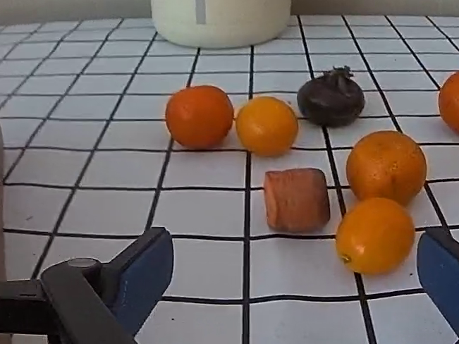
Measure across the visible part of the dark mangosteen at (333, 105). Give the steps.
True span ≈ 3.6 cm
Opposite edges: (318, 75), (344, 126)
Apparent span = √((344 - 318)² + (126 - 75)²) = 57 px
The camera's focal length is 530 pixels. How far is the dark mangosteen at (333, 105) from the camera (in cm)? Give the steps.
Distance = focal length × true span / apparent span = 530 × 3.6 / 57 = 33.5 cm
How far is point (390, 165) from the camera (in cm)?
24.7
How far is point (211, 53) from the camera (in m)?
0.457
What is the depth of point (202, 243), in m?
0.236
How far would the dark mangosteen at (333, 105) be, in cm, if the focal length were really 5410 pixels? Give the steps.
Distance = focal length × true span / apparent span = 5410 × 3.6 / 57 = 341.7 cm
